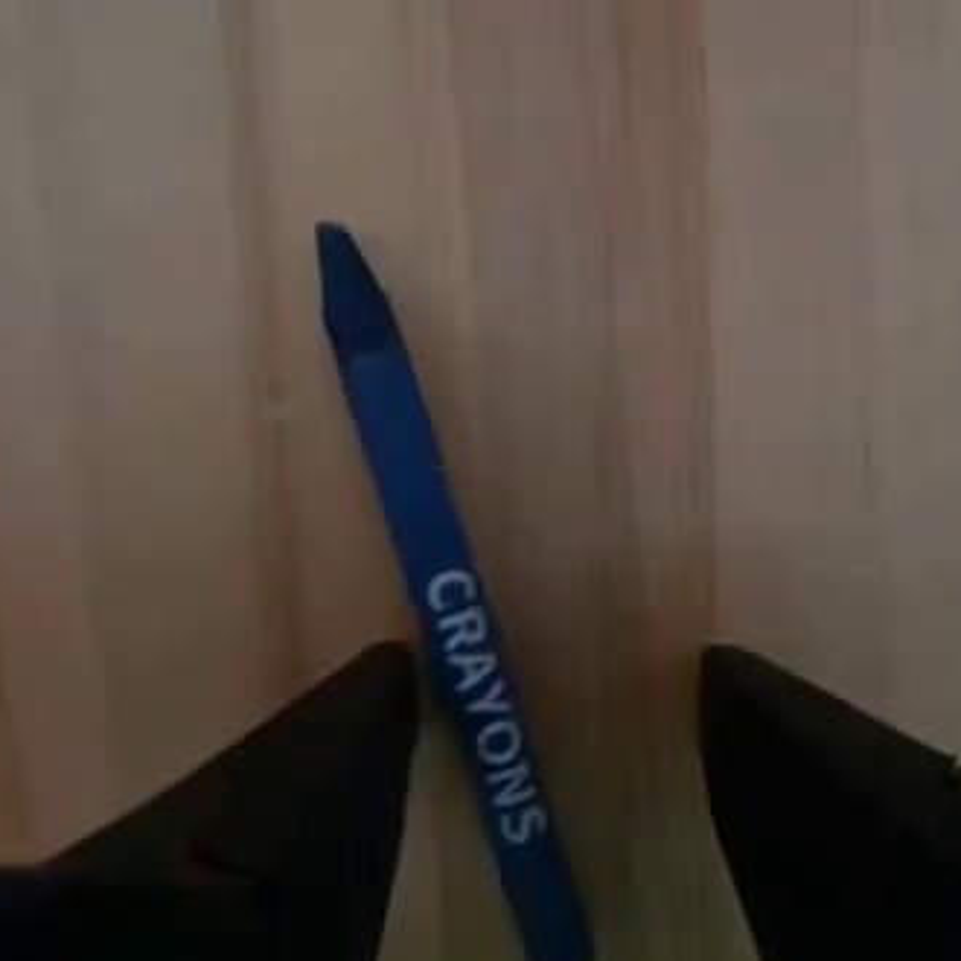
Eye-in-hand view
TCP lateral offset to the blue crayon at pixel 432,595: Left 15 millimetres.
